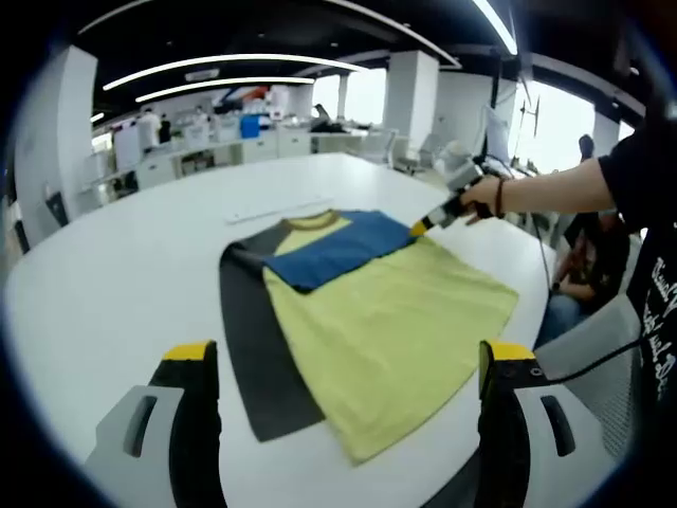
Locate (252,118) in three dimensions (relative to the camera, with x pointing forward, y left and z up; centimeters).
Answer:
(182.6, 94.4, 137.0)

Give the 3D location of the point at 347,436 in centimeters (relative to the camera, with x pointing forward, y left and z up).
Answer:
(15.8, 0.0, -16.3)

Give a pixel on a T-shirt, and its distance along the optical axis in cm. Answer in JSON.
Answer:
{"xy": [381, 318], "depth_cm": 28.2}

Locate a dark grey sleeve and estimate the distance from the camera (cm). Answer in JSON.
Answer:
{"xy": [254, 349], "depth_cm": 22.6}

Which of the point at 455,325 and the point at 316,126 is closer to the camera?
the point at 455,325

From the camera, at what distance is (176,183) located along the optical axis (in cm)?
73.1

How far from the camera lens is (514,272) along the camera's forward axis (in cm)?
38.9

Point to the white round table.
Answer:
(106, 286)

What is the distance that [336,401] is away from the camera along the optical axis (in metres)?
0.19

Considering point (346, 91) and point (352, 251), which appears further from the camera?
point (346, 91)

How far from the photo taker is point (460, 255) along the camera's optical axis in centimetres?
42.4

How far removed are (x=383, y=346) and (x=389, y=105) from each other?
187.87 inches

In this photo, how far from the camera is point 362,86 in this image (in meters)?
4.51

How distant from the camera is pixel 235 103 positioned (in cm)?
383.4

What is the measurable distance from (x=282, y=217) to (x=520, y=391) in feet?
1.68

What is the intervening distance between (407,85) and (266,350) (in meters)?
4.62

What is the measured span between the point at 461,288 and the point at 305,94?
7.08 meters

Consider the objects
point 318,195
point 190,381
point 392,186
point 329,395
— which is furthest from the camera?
point 392,186

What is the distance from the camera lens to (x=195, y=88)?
3622 mm

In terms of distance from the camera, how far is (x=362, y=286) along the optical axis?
12.90 inches
